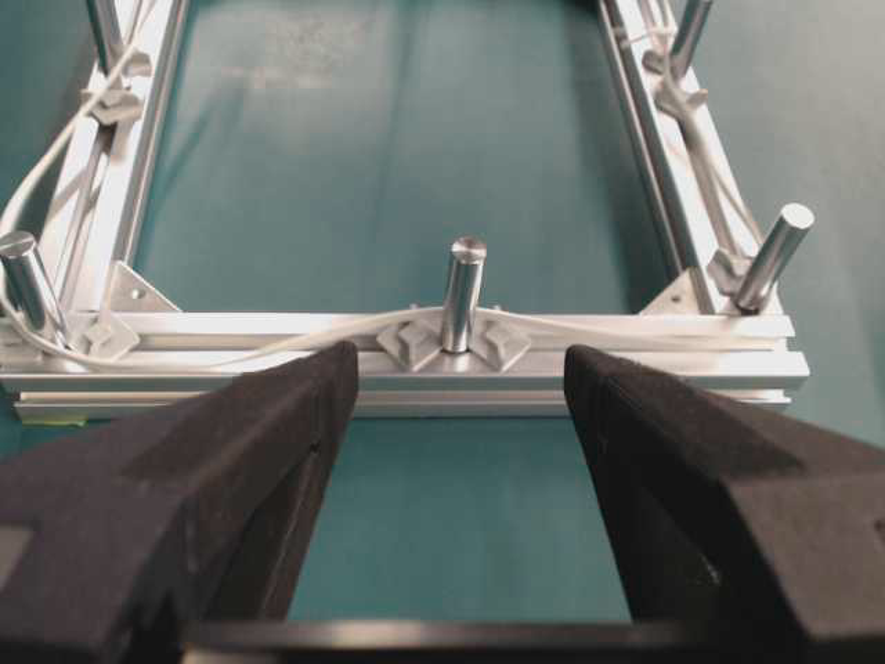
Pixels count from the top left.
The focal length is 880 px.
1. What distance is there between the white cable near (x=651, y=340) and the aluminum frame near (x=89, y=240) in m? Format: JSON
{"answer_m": 0.234}
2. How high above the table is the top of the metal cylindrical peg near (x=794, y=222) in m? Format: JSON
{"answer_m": 0.085}
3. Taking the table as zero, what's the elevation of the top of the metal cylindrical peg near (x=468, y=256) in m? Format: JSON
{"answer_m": 0.084}
